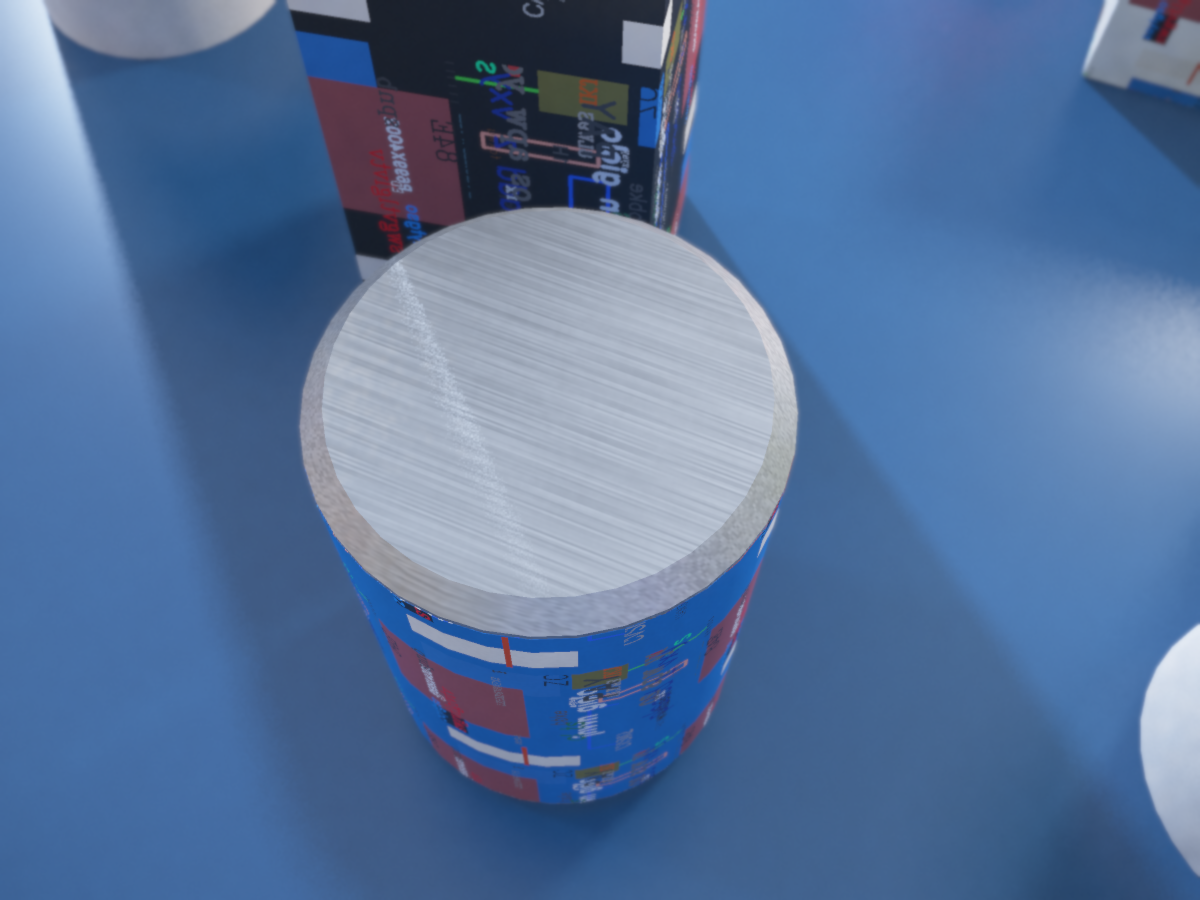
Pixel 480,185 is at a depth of 24.3 cm.
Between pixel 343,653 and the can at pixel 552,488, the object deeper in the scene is pixel 343,653.
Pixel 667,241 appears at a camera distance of 19.0 cm.
